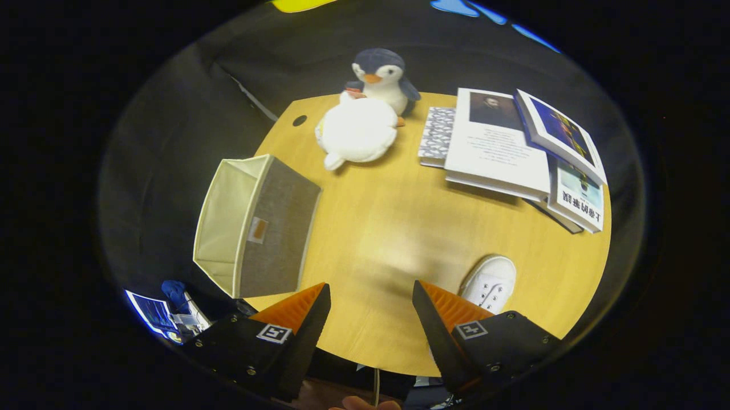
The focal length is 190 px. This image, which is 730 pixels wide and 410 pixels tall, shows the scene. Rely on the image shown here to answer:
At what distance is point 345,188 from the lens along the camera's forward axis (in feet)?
1.302

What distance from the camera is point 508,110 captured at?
0.758 ft

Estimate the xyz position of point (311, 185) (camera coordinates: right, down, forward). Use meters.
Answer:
(-0.122, -0.063, 0.367)

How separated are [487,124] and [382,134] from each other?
0.194 meters

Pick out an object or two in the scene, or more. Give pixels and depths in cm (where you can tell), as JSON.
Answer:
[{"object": "grey fabric storage box", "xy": [256, 225], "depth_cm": 24.7}, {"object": "white plush toy", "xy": [356, 131], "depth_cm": 31.1}, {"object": "round wooden table", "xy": [388, 228], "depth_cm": 34.1}, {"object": "plush penguin", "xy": [381, 76], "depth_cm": 25.5}, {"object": "white lace-up shoe", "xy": [490, 282]}]

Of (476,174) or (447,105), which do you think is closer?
(476,174)

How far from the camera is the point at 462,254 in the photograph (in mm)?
287

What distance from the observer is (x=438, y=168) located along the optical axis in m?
0.349

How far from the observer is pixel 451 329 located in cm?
7.2

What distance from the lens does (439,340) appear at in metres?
0.072

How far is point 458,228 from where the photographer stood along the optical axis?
0.304 m

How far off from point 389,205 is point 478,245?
0.608ft

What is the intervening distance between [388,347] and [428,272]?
188mm

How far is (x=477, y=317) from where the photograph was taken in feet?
0.257

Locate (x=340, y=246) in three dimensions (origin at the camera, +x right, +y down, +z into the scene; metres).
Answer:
(-0.058, 0.076, 0.358)

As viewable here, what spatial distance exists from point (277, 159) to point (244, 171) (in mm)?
183

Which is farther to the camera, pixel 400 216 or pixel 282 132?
pixel 282 132

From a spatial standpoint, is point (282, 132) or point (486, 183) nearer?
point (486, 183)
